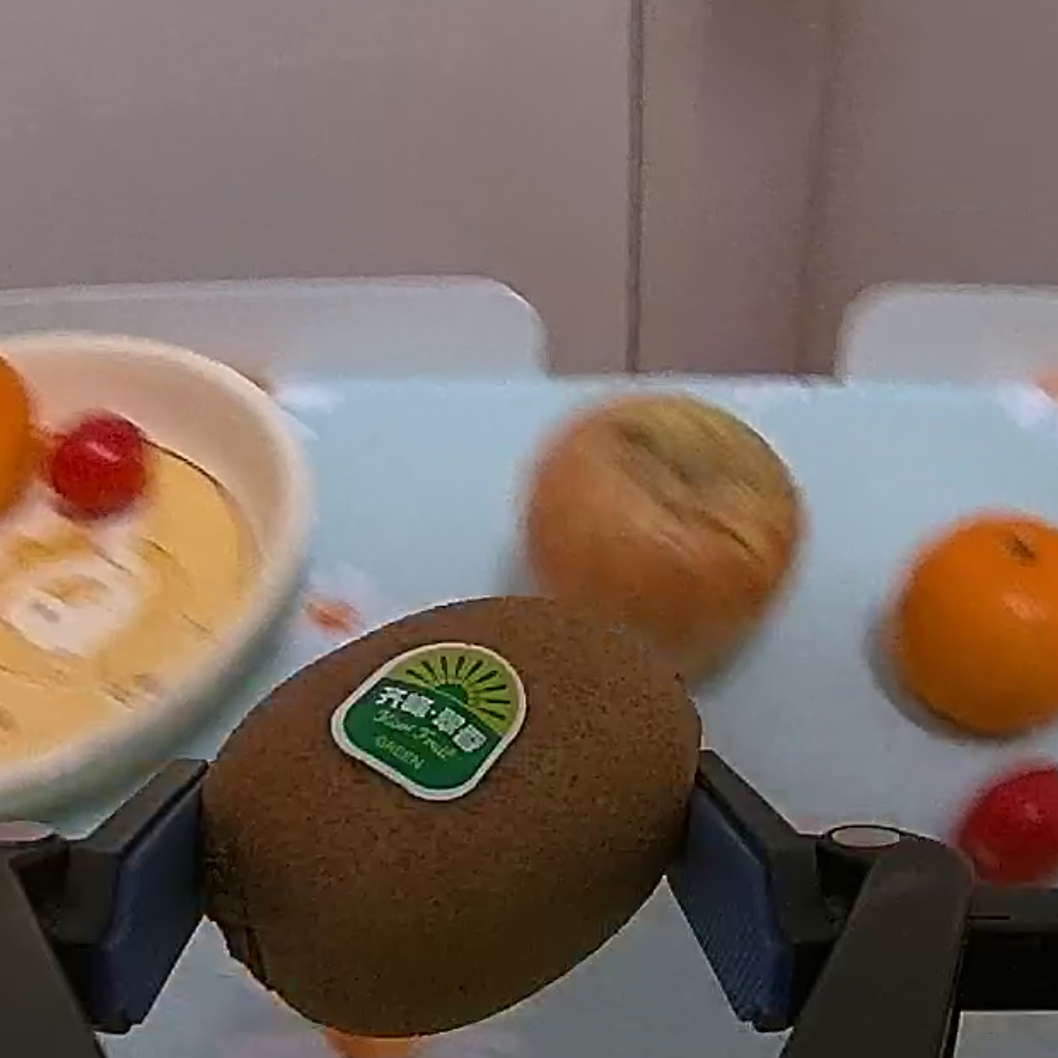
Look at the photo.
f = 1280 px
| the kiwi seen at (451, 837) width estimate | 2.3 inches. |
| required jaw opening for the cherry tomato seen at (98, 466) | 1.3 inches. |
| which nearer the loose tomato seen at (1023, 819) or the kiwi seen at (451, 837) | The kiwi. |
